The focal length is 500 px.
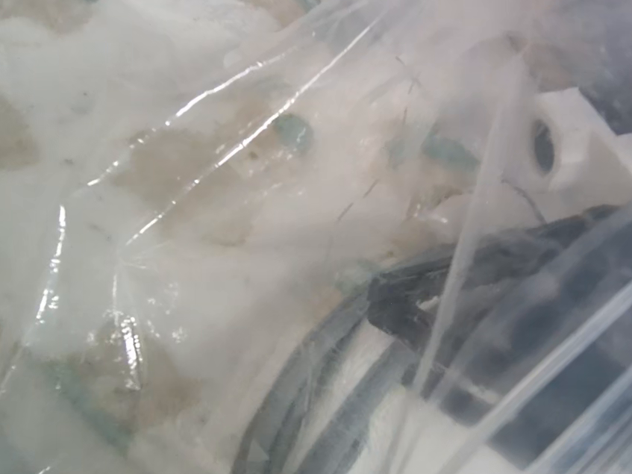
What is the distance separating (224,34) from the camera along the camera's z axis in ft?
0.968

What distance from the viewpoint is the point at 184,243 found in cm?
22.8

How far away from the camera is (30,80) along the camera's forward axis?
25.8cm

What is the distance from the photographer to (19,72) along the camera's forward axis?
0.848 ft

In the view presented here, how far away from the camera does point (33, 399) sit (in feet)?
0.652

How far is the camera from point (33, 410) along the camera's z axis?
0.197m

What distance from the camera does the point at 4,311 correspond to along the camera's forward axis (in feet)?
0.692
